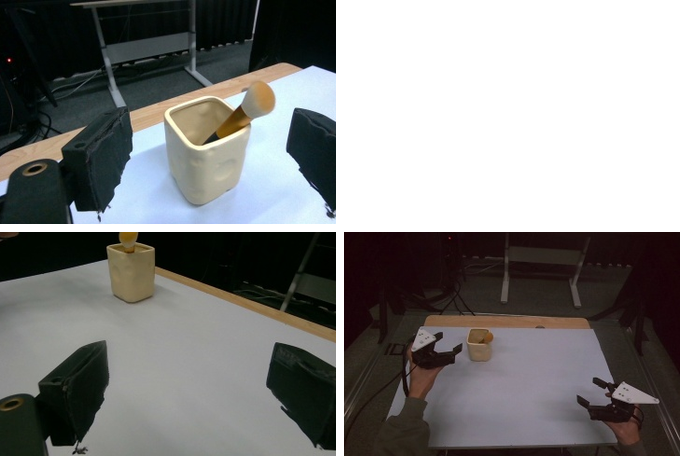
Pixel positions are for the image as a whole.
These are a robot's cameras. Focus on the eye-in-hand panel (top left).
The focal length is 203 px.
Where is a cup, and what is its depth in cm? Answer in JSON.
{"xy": [207, 147], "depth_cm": 19.8}
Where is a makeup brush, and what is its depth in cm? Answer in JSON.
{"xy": [246, 111], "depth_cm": 21.1}
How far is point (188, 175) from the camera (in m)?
0.228
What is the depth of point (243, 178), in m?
0.298
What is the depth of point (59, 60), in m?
1.795
